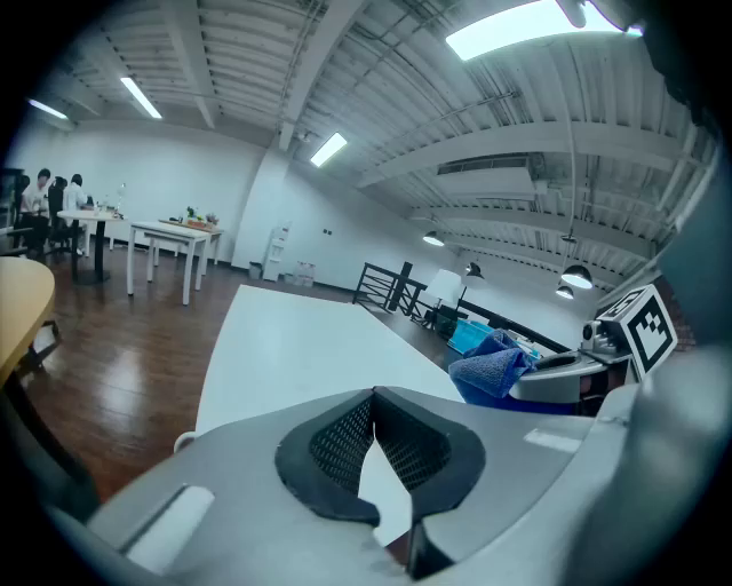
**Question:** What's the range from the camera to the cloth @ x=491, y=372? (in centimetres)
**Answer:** 13.5 centimetres

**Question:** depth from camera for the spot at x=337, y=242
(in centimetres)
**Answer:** 401.7 centimetres

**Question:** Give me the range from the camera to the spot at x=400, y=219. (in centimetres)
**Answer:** 460.7 centimetres

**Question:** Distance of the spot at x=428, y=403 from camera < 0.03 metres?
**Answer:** no

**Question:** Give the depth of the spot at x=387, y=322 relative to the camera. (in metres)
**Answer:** 0.842 metres

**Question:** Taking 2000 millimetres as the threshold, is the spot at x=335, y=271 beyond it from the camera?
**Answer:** yes

